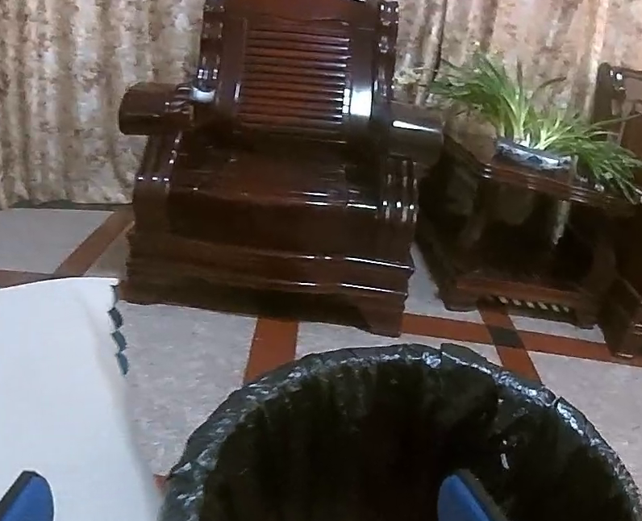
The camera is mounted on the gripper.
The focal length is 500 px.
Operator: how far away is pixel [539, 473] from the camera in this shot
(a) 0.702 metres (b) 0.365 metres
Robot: b
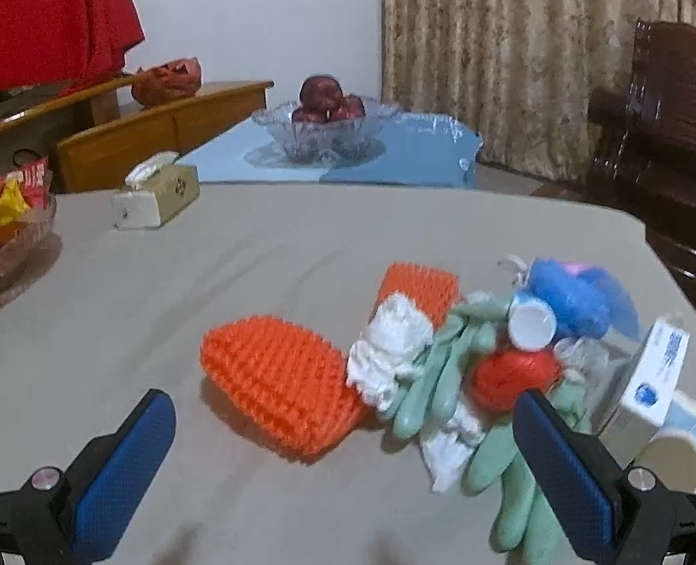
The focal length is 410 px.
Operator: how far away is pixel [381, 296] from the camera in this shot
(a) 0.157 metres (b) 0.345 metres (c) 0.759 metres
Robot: b
